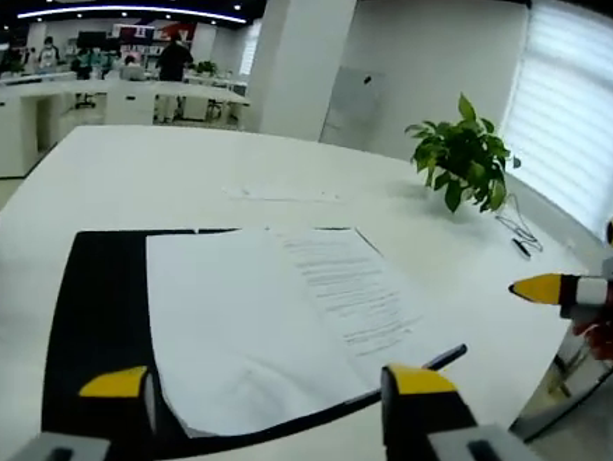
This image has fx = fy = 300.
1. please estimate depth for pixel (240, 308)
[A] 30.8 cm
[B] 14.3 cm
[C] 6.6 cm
A
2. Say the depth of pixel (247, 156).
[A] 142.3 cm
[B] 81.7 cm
B
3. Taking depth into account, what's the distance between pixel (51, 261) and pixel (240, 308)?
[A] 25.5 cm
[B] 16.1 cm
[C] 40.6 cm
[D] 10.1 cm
A
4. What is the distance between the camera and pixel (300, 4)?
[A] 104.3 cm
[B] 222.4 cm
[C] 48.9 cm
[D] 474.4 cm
B
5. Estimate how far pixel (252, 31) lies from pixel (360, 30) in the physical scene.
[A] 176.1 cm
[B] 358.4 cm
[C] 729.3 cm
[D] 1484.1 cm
B
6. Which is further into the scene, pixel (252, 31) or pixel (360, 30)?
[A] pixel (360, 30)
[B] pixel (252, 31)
B
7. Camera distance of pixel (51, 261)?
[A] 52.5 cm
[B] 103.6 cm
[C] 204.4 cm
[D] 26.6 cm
D
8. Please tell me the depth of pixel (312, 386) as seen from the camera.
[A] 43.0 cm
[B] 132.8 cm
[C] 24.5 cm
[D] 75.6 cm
C
